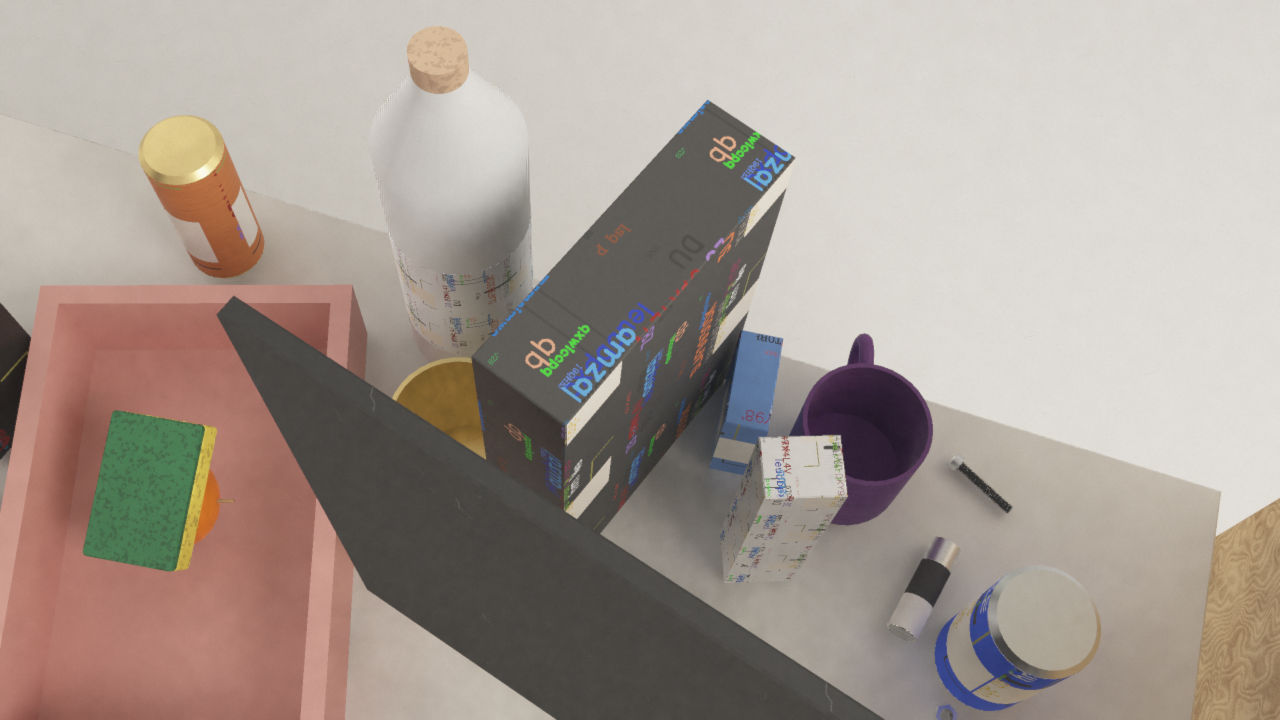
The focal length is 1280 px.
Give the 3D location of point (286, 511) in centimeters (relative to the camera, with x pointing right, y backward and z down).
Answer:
(-23.6, -85.3, 10.1)

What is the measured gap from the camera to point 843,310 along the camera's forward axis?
1.677 metres

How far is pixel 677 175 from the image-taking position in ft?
2.132

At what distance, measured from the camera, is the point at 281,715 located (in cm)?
79.9

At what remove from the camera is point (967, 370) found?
1652 millimetres

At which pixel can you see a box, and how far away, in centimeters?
[746,400], 81.3 centimeters

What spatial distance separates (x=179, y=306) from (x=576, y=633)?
48.7 cm

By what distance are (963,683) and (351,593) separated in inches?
15.55

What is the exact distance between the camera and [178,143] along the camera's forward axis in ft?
2.665

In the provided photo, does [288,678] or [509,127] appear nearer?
[509,127]

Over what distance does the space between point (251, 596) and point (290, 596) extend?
2.5cm

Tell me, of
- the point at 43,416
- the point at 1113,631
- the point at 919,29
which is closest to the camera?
the point at 43,416

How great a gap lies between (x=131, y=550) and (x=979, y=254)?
4.113 feet

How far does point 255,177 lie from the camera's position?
1.706m

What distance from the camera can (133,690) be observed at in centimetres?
80.0

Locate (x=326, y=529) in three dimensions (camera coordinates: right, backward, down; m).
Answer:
(-0.190, -0.776, 0.103)

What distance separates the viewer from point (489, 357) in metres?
0.602

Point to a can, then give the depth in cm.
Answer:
[202,195], 82.2 cm

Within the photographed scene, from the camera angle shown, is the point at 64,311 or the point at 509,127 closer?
the point at 509,127
